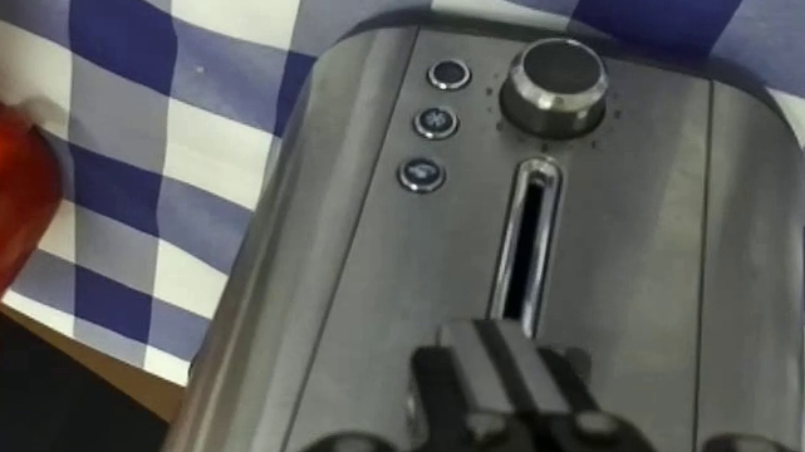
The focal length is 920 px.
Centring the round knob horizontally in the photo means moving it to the left.
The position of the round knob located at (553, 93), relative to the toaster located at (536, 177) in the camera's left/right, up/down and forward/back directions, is 4 mm right, 22 mm up and 0 mm forward.
